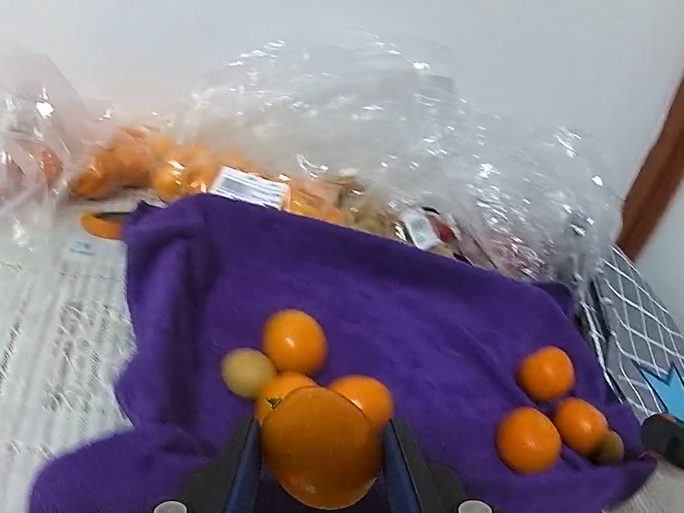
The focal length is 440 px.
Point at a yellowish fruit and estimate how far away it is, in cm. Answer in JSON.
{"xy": [246, 372], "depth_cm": 19.9}
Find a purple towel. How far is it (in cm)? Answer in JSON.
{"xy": [384, 294], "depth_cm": 32.8}
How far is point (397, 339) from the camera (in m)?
0.291
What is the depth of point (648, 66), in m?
0.405
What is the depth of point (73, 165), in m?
0.250
